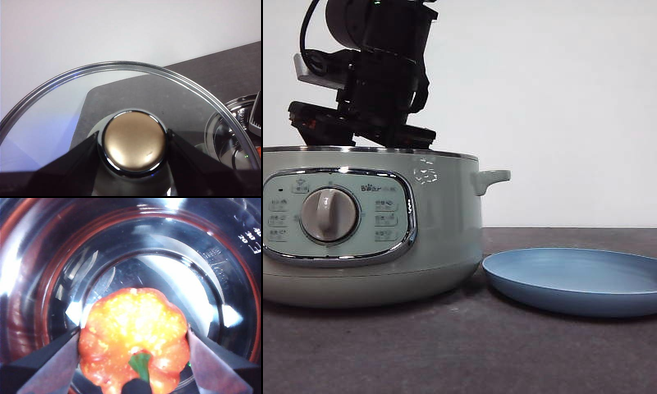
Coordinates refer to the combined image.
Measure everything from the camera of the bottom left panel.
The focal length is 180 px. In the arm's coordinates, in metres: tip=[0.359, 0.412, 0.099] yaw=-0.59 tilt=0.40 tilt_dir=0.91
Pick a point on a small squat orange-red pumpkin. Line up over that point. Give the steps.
Small squat orange-red pumpkin: pixel (134, 333)
Going straight down, the gripper lands at: (133, 331)
Error right in the image ≈ -0.001 m
Error up in the image ≈ 0.003 m
Image right, in the arm's axes = (cos(yaw), sin(yaw)) = (cos(-0.59), sin(-0.59)) = (0.831, -0.556)
Image up, in the arm's axes = (-sin(yaw), cos(yaw)) = (0.556, 0.831)
Move = error right × image right + error up × image up = -0.001 × (0.831, -0.556) + 0.003 × (0.556, 0.831) = (0.001, 0.003) m
New position = tip + move = (0.359, 0.412) + (0.001, 0.003) = (0.360, 0.415) m
Length of the move = √(0.001² + 0.003²) = 0.003 m
Already lined up (within 0.02 m)? 0.003 < 0.02, so yes
